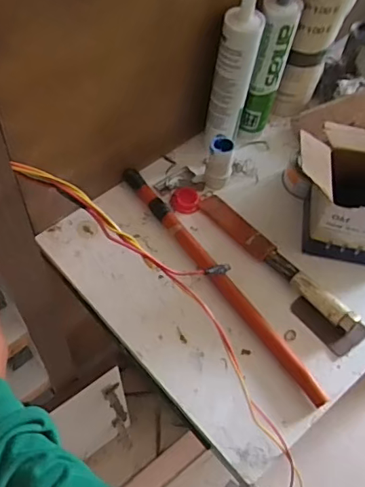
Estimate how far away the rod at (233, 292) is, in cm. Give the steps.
Edges: (126, 168), (324, 404)
Real span ≈ 39.7 cm
Span in the image = √((324 - 126)² + (404 - 168)²) = 308 px
Focal length ≈ 510 px
Depth = focal length · real span / span in the image = 510 · 39.7 / 308 = 65.7 cm
